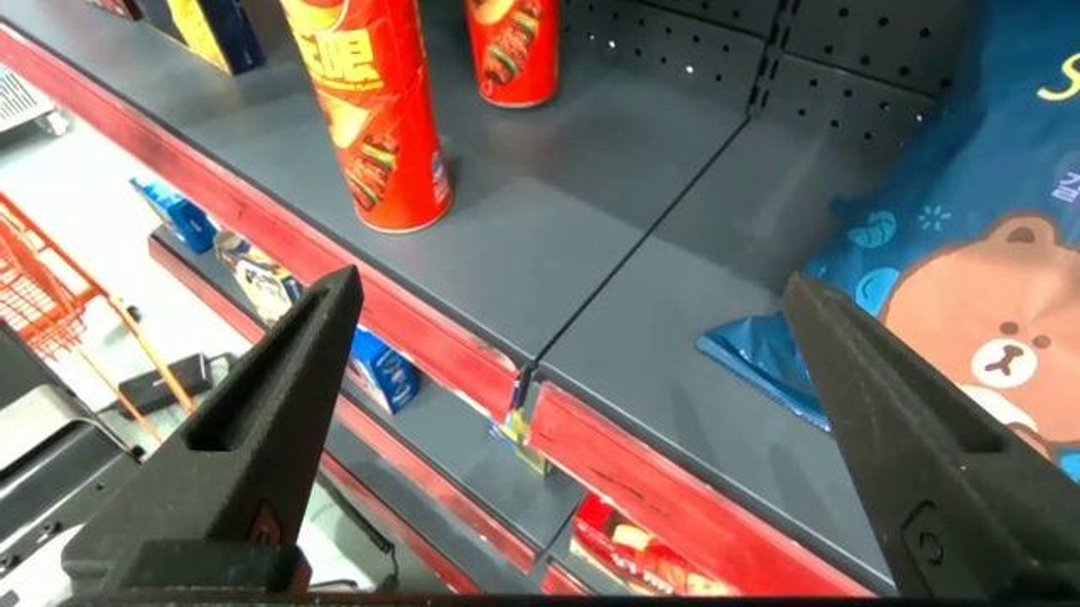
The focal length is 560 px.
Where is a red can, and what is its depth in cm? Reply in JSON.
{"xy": [518, 49], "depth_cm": 40.1}
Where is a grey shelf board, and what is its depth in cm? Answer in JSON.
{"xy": [530, 499], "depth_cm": 67.0}
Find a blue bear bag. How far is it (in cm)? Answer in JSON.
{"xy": [950, 253], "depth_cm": 22.3}
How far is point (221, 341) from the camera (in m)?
1.363
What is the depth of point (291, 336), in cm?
9.8
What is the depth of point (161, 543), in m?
0.061
